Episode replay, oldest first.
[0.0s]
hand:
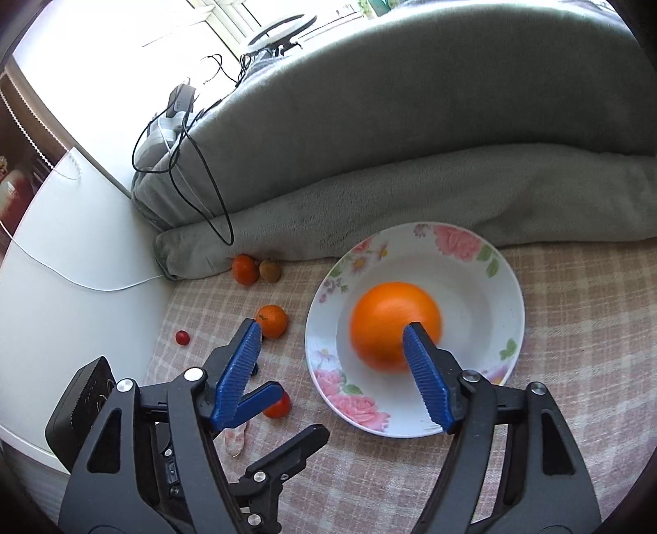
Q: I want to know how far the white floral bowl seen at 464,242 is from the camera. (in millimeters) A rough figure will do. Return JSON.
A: {"estimate_mm": 192}
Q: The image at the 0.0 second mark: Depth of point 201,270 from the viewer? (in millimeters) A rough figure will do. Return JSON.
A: {"estimate_mm": 419}
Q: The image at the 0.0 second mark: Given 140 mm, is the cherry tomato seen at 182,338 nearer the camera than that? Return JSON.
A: {"estimate": false}
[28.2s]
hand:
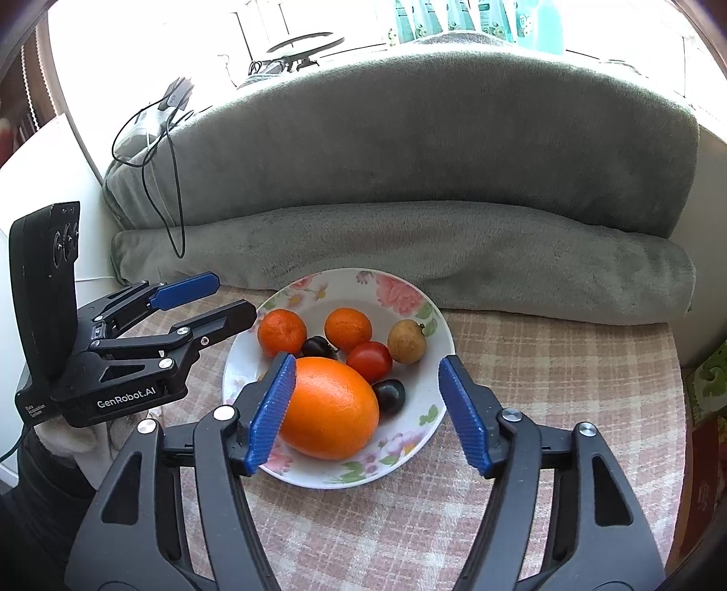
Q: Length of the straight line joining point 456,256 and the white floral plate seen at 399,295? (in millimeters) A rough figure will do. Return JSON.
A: {"estimate_mm": 55}
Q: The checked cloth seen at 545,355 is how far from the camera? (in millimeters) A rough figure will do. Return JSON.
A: {"estimate_mm": 187}
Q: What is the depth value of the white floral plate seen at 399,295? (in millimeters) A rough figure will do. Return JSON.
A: {"estimate_mm": 224}
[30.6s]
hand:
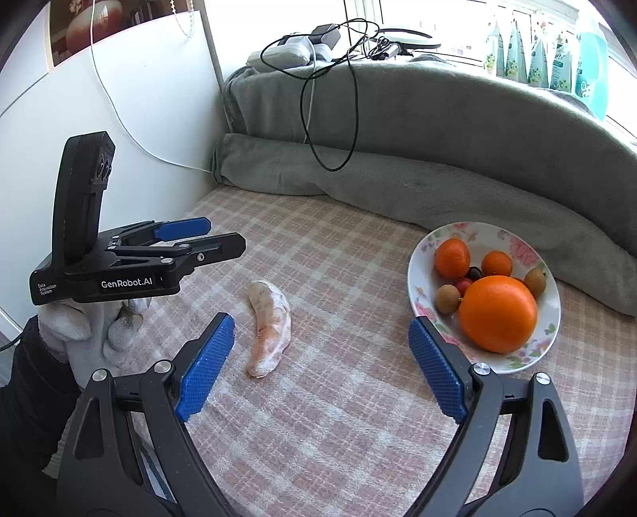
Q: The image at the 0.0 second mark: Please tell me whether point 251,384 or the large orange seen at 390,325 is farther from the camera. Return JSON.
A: {"estimate": "point 251,384"}
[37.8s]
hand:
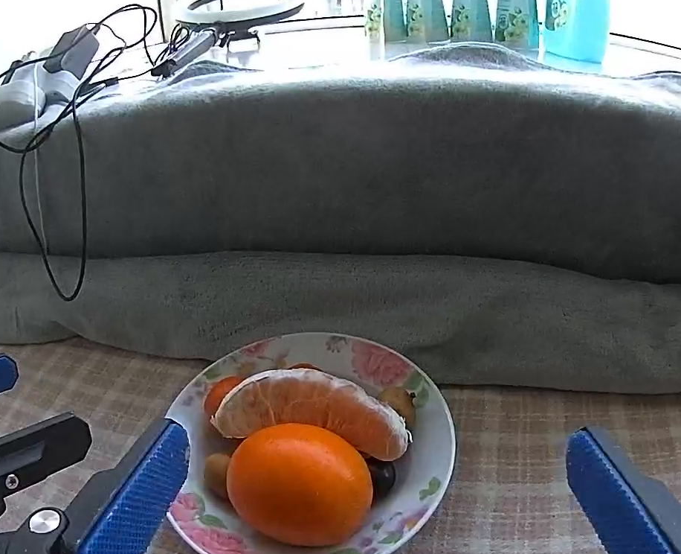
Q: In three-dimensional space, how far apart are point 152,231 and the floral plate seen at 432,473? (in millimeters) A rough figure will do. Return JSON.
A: {"estimate_mm": 289}
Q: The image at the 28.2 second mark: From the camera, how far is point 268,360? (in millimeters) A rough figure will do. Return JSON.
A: {"estimate_mm": 225}
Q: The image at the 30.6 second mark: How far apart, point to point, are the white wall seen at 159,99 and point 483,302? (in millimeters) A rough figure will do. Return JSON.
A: {"estimate_mm": 542}
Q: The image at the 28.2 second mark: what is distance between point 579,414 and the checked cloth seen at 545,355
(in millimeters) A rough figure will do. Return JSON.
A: {"estimate_mm": 59}
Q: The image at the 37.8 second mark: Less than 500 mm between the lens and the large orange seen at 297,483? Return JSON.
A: {"estimate": true}
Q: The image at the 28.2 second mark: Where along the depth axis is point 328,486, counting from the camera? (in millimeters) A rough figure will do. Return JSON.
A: {"estimate_mm": 133}
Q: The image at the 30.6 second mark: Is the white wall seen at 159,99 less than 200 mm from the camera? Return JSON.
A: {"estimate": false}
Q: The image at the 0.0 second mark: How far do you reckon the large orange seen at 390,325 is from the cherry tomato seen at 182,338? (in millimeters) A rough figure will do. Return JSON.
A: {"estimate_mm": 356}
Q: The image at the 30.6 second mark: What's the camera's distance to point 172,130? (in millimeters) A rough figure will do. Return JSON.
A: {"estimate_mm": 358}
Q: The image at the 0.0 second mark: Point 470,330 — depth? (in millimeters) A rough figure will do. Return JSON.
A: {"estimate_mm": 170}
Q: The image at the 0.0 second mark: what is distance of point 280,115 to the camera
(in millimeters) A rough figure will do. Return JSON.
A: {"estimate_mm": 206}
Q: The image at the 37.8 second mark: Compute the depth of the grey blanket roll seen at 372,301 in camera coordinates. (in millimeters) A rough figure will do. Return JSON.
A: {"estimate_mm": 322}
